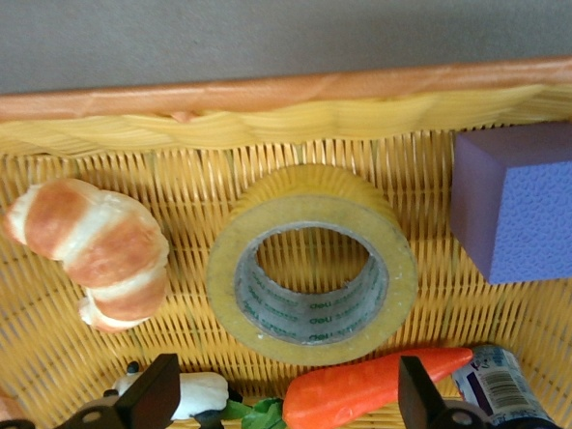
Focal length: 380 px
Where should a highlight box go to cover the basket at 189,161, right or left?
Left
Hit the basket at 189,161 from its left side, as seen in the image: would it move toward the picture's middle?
Yes
